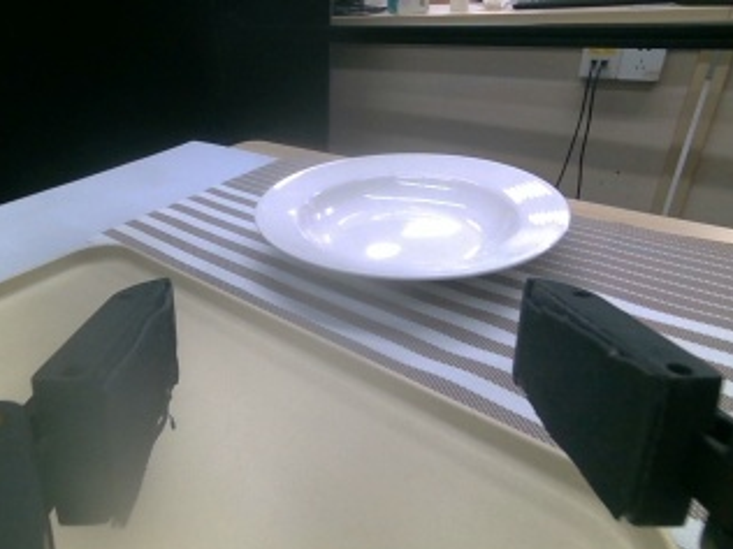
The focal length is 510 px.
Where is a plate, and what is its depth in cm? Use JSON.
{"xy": [395, 216], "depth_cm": 40.0}
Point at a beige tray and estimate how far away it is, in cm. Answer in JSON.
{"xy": [321, 459], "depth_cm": 20.9}
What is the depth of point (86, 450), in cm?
6.7
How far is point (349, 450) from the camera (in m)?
0.211
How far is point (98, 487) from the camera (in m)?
0.069
